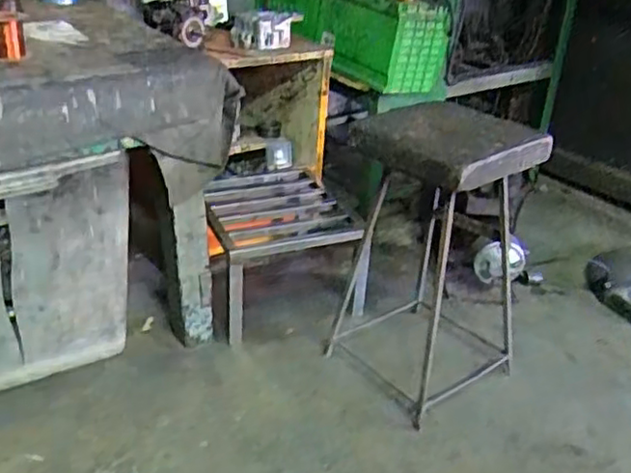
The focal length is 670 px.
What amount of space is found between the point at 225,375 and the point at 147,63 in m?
0.568

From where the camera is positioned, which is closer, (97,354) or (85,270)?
(85,270)

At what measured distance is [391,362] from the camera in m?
1.274

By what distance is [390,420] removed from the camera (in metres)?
1.146

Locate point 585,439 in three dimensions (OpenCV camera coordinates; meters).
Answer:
(0.465, 0.350, 1.149)

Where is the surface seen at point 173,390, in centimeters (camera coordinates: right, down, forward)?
(-25.1, 27.2, 117.8)

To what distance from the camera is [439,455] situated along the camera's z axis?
3.560 feet

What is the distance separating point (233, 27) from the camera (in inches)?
61.35

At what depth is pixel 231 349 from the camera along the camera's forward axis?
129.1 centimetres

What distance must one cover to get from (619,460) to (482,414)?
0.757 ft

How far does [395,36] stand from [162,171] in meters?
0.672

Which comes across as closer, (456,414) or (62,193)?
(62,193)

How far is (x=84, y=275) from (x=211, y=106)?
352 millimetres

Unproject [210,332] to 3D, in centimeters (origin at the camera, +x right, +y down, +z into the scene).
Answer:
(-20.8, 19.0, 132.3)

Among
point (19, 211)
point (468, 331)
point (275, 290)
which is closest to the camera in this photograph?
point (19, 211)

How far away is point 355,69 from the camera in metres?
1.608

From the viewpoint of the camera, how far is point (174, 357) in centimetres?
126.2

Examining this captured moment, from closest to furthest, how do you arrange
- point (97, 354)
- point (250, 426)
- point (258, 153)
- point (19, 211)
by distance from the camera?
point (19, 211)
point (250, 426)
point (97, 354)
point (258, 153)

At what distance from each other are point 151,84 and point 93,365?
0.539 m

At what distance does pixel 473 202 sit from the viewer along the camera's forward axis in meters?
1.465

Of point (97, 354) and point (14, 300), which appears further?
point (97, 354)

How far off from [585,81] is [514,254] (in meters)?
0.907

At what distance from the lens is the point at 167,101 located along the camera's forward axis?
1.052m
